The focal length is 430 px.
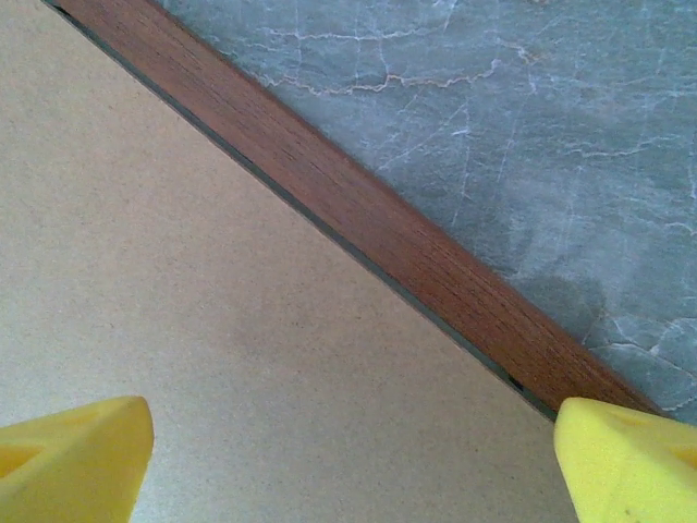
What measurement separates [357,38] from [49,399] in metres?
0.155

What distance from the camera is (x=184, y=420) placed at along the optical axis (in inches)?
5.39

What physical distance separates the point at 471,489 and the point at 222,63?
0.138 m

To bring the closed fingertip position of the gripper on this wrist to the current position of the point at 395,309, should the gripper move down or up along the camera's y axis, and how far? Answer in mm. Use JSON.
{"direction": "up", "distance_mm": 21}

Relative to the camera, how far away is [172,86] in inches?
4.70

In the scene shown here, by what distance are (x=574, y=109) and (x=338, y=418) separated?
10.3 centimetres

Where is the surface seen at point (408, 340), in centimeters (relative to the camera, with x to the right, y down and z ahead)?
(1.5, 2.3, 11.7)

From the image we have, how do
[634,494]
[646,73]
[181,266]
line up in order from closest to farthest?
[634,494], [646,73], [181,266]

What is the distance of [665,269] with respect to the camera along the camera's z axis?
0.101 m

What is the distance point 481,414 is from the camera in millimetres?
116

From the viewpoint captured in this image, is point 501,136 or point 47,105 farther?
point 47,105

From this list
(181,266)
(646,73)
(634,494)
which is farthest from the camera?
(181,266)

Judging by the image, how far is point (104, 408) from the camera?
8.3cm

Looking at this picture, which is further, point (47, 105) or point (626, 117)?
point (47, 105)

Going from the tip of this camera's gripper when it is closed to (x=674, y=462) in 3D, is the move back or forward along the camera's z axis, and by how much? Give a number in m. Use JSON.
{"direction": "back", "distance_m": 0.029}

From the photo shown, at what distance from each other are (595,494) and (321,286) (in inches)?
3.04

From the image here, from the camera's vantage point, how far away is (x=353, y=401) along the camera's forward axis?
12.4 cm

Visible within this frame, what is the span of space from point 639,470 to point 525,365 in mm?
43

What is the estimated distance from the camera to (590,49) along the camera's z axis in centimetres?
9.7

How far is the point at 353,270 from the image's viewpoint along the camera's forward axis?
0.117 m

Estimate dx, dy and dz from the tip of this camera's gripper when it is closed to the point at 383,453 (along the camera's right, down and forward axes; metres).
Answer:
(0.009, 0.022, 0.031)

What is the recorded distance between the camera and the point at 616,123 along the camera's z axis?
9.9 cm

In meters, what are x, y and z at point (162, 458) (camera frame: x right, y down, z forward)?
(-0.064, 0.067, 0.141)

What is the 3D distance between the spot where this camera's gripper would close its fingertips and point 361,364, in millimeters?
28

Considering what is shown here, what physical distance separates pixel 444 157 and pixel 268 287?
6.1cm

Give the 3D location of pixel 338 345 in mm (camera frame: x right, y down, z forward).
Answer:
(-4, 25, 122)
